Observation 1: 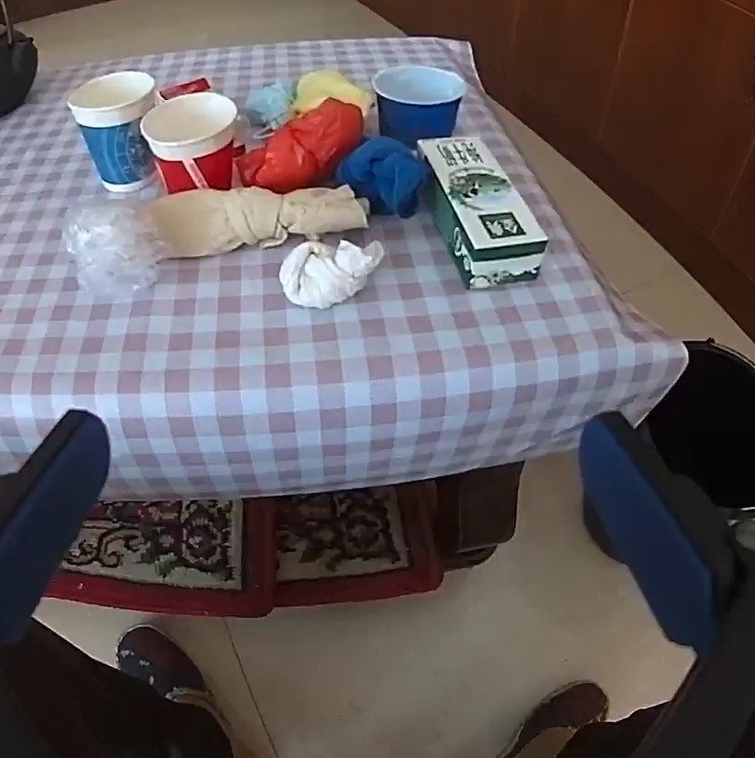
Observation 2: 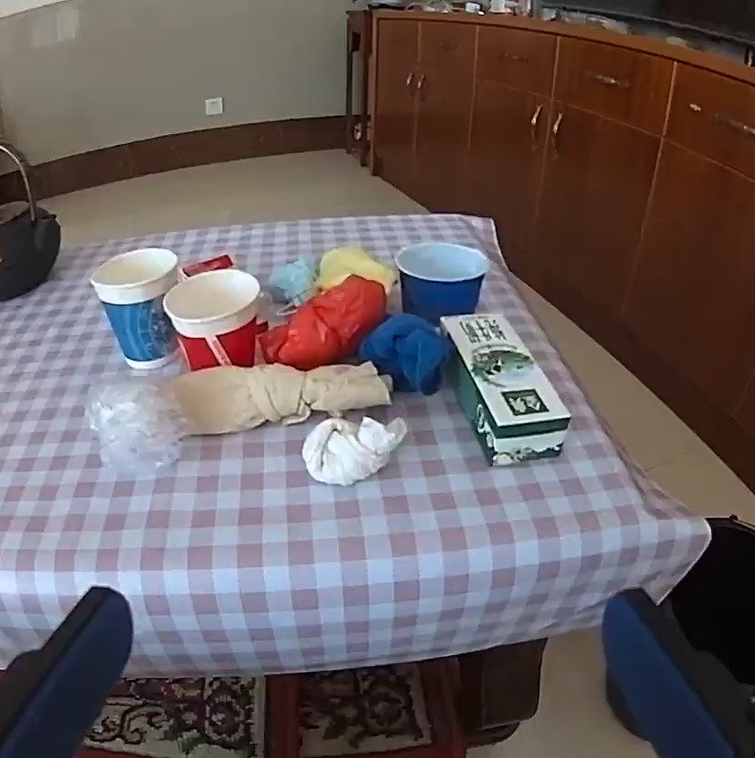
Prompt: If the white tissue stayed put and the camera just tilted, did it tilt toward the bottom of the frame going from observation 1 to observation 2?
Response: no

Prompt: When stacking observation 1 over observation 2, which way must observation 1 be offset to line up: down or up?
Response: down

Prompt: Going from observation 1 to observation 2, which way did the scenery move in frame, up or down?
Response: down

